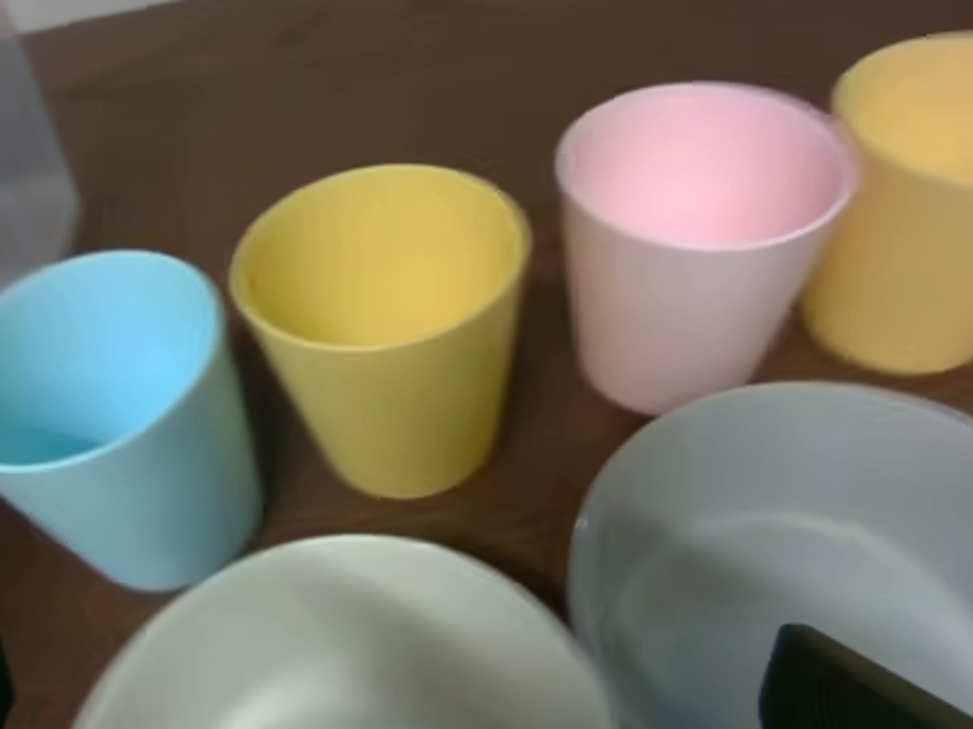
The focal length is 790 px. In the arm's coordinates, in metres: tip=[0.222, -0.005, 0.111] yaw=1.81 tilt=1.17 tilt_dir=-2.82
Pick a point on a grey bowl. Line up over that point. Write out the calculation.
Grey bowl: pixel (869, 571)
Spot straight below the gripper: below the image
Offset right in the image: about 0.116 m
Offset up in the image: about 0.072 m
Image right, in the arm's axes = (cos(yaw), sin(yaw)) = (cos(1.81), sin(1.81)) = (-0.237, 0.972)
Image up, in the arm's axes = (-sin(yaw), cos(yaw)) = (-0.972, -0.237)
Move = offset right * image right + offset up * image up = 0.116 * (-0.237, 0.972) + 0.072 * (-0.972, -0.237) = (-0.097, 0.096) m
Target = tip + move = (0.222, -0.005) + (-0.097, 0.096) = (0.125, 0.091) m
Distance to move = sqrt((-0.097)^2 + 0.096^2) = 0.136 m
Lined up to begin with (within 0.02 m)? 0.136 >= 0.02, so no
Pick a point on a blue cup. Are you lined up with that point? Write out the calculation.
Blue cup: pixel (101, 410)
Spot straight below the gripper: below the image
Offset right in the image: about -0.103 m
Offset up in the image: about 0.126 m
Image right, in the arm's axes = (cos(yaw), sin(yaw)) = (cos(1.81), sin(1.81)) = (-0.237, 0.972)
Image up, in the arm's axes = (-sin(yaw), cos(yaw)) = (-0.972, -0.237)
Move = offset right * image right + offset up * image up = -0.103 * (-0.237, 0.972) + 0.126 * (-0.972, -0.237) = (-0.098, -0.130) m
Target = tip + move = (0.222, -0.005) + (-0.098, -0.130) = (0.124, -0.135) m
Distance to move = sqrt((-0.098)^2 + (-0.130)^2) = 0.163 m
Lined up (within 0.02 m)? 0.163 >= 0.02, so no
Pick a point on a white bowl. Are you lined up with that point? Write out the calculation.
White bowl: pixel (345, 693)
Spot straight below the gripper: below the image
Offset right in the image: about -0.029 m
Offset up in the image: about 0.046 m
Image right, in the arm's axes = (cos(yaw), sin(yaw)) = (cos(1.81), sin(1.81)) = (-0.237, 0.972)
Image up, in the arm's axes = (-sin(yaw), cos(yaw)) = (-0.972, -0.237)
Move = offset right * image right + offset up * image up = -0.029 * (-0.237, 0.972) + 0.046 * (-0.972, -0.237) = (-0.038, -0.039) m
Target = tip + move = (0.222, -0.005) + (-0.038, -0.039) = (0.184, -0.044) m
Distance to move = sqrt((-0.038)^2 + (-0.039)^2) = 0.054 m
Lined up (within 0.02 m)? 0.054 >= 0.02, so no
